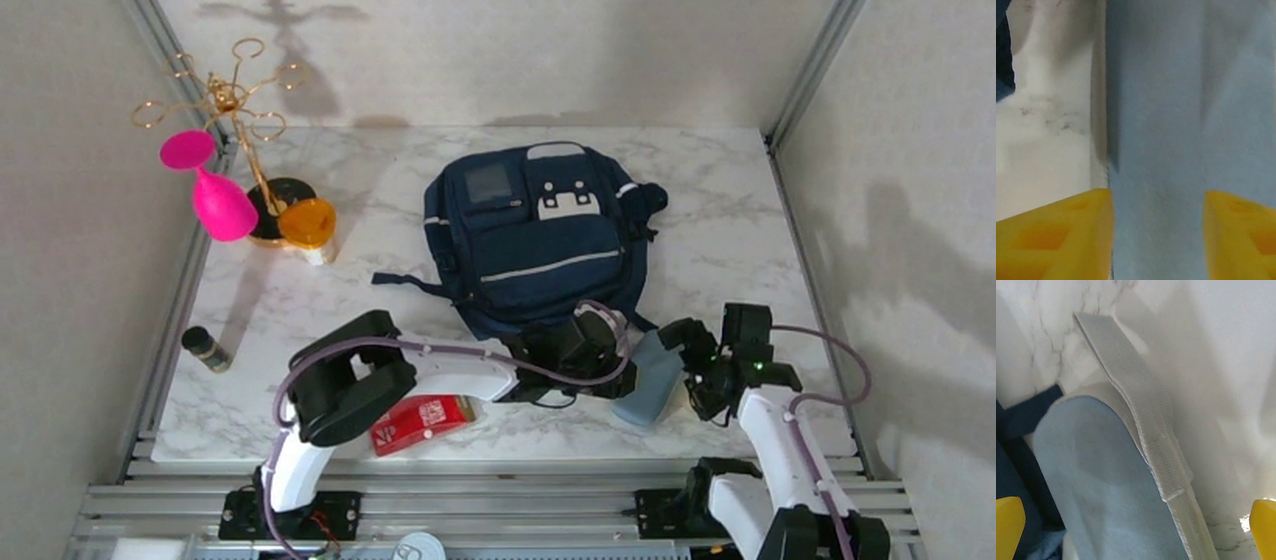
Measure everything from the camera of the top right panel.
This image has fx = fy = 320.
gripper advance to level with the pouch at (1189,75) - 3 cm
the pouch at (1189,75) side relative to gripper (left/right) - right
